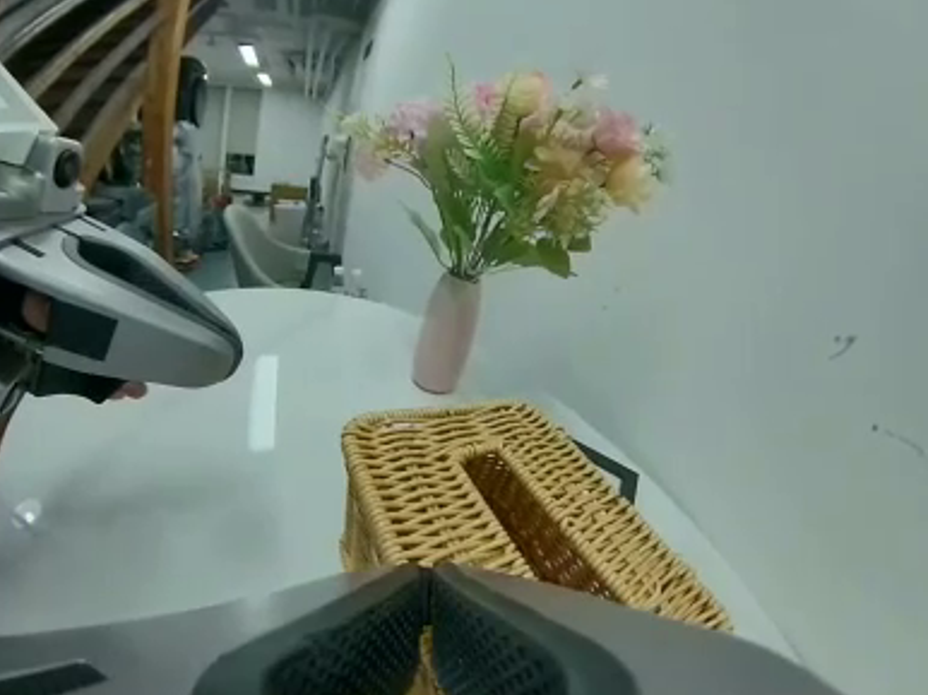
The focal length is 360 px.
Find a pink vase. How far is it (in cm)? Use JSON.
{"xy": [453, 309], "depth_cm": 36.2}
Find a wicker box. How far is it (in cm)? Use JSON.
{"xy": [522, 506], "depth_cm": 18.3}
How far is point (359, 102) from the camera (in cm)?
249.4
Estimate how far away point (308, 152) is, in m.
3.924
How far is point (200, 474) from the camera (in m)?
0.254
